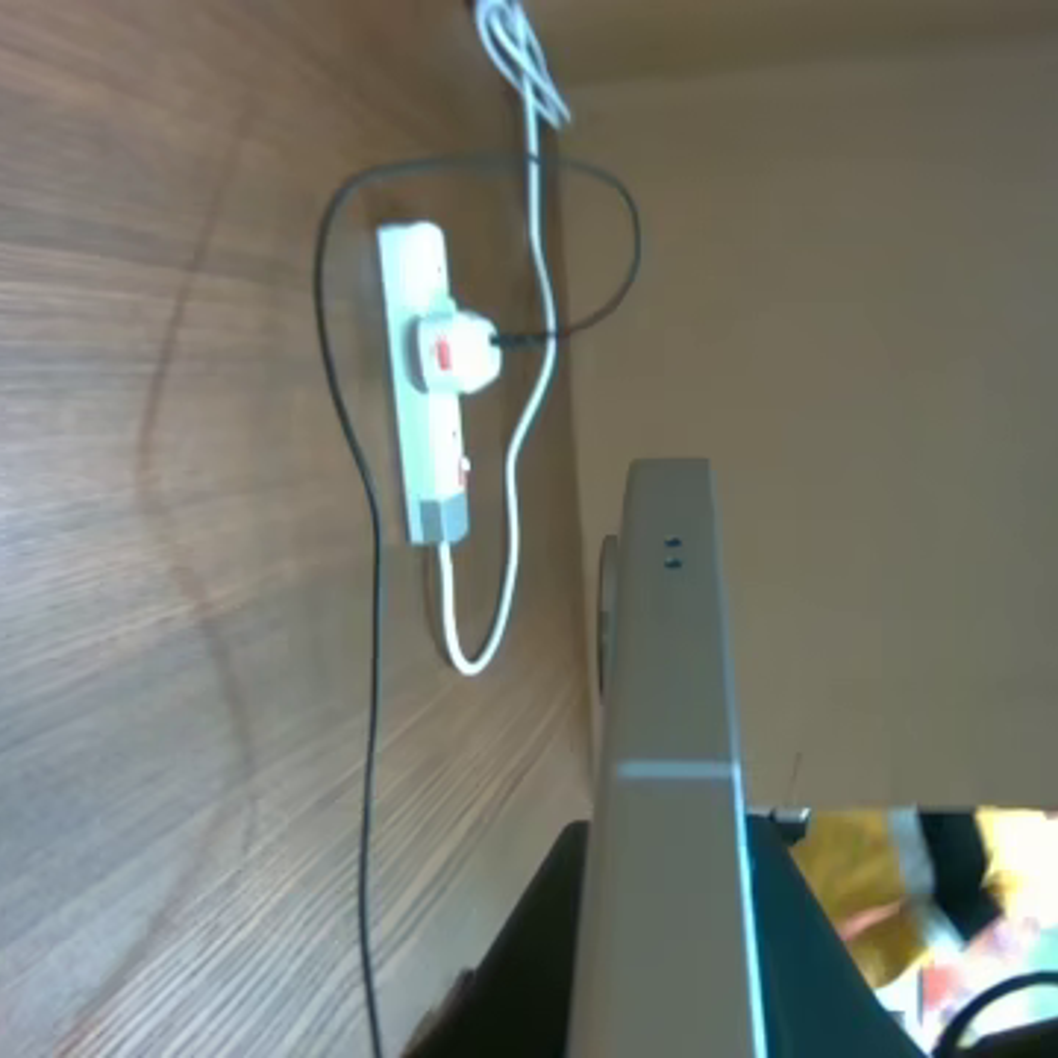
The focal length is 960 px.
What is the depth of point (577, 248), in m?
0.973
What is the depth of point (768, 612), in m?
1.017
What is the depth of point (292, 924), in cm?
48.2
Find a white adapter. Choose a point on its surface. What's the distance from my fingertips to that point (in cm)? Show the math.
Where the fingertips would meet: pixel (657, 868), depth ~ 9.5 cm
White adapter: pixel (445, 354), depth ~ 58.0 cm
Ahead = object depth - fingertip depth = 58.0 - 9.5 = 48.5 cm
Right of the fingertips ~ -13.4 cm
Down from the fingertips ~ -14.2 cm
Straight-line distance = sqrt(ahead**2 + right**2 + down**2) = sqrt(48.5**2 + (-13.4)**2 + (-14.2)**2) = 52.3 cm
